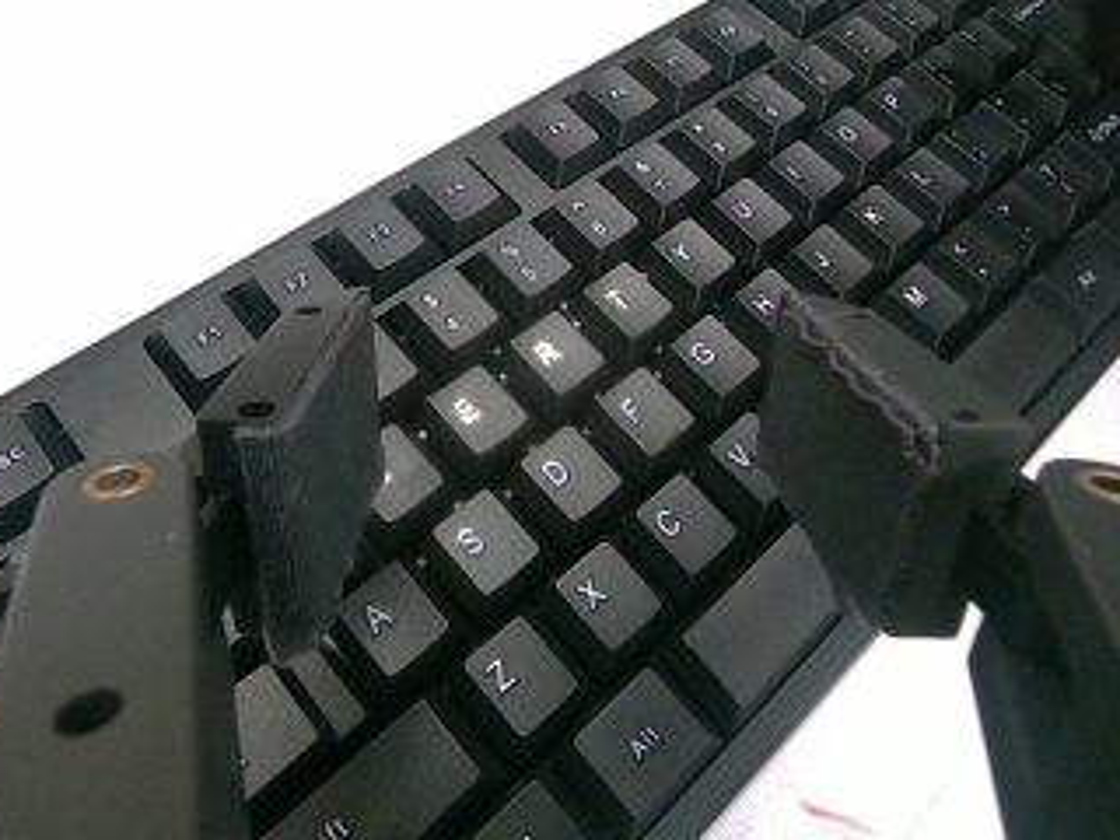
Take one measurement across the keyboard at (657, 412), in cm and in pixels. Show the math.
True span: about 13.0 cm
Endpoints: (494, 124), (818, 696)
Span in the image = sqrt((818 - 494)^2 + (696 - 124)^2) = 657 px
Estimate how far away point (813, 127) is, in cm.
17.9
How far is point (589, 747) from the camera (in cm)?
11.2
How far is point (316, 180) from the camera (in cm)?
17.9
